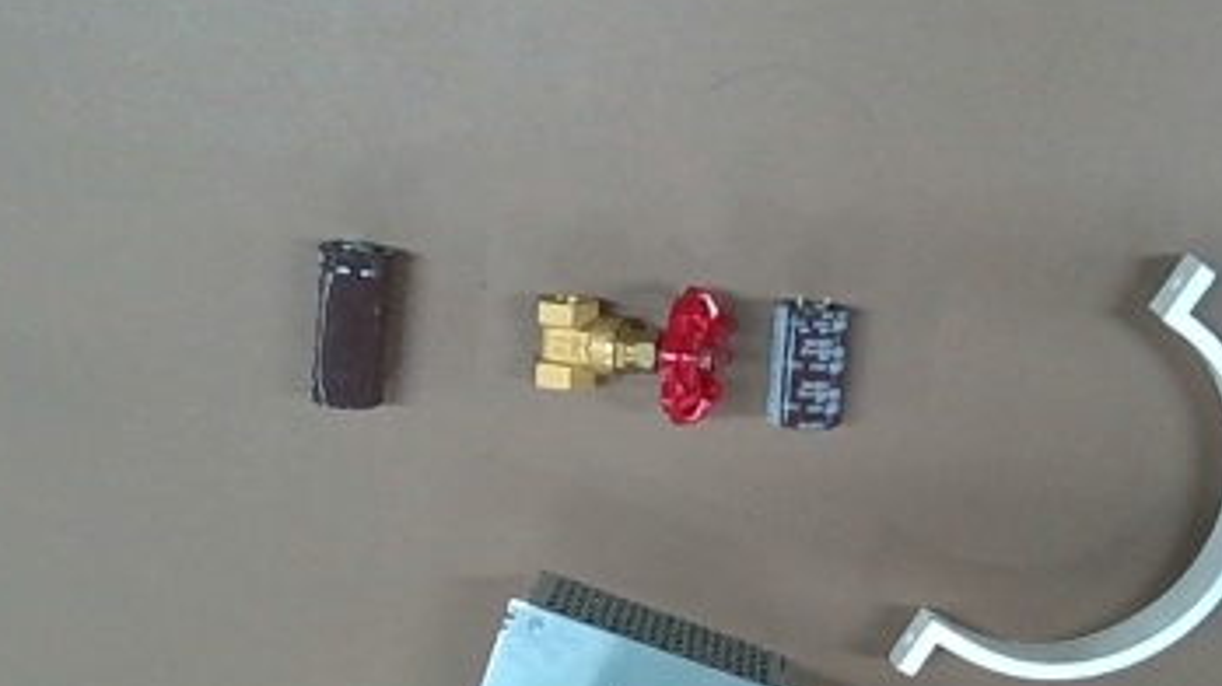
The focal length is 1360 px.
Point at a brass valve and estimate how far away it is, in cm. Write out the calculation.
Pixel: (586, 344)
Opposite edges: (540, 343), (656, 343)
Apparent size = 656 - 540 = 116 px
Actual size ≈ 4.4 cm
Distance from the camera = focal length · actual size / apparent size = 1360 · 4.4 / 116 = 51.6 cm
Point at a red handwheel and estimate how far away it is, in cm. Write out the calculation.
Pixel: (695, 344)
Opposite edges: (684, 422), (701, 290)
Apparent size = √((701 - 684)² + (422 - 290)²) = 133 px
Actual size ≈ 4.9 cm
Distance from the camera = focal length · actual size / apparent size = 1360 · 4.9 / 133 = 50.1 cm
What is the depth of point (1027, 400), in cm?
54.4
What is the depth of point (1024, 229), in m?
0.53
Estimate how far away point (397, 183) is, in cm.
52.7
